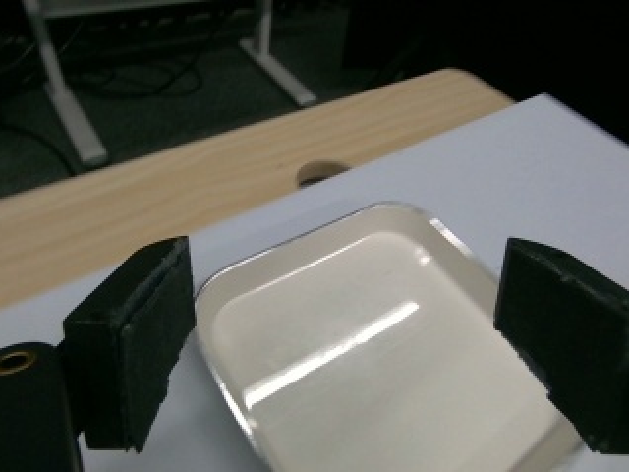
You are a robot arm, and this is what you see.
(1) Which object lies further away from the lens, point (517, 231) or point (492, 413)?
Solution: point (517, 231)
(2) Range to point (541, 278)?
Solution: about 83mm
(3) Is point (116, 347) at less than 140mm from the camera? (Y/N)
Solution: Y
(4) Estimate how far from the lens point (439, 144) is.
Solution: about 337mm
